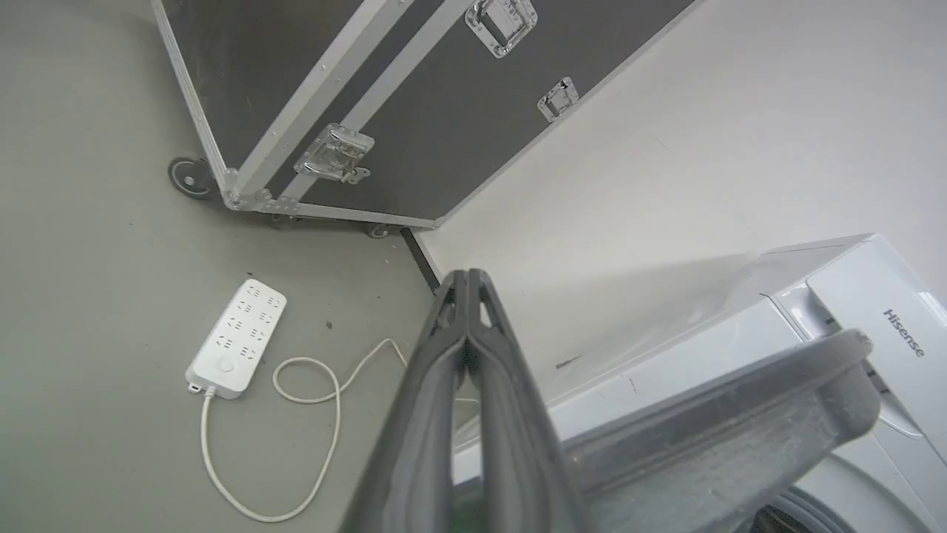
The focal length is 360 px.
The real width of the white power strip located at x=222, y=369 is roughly 10 centimetres.
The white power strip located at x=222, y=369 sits 60 centimetres from the camera.
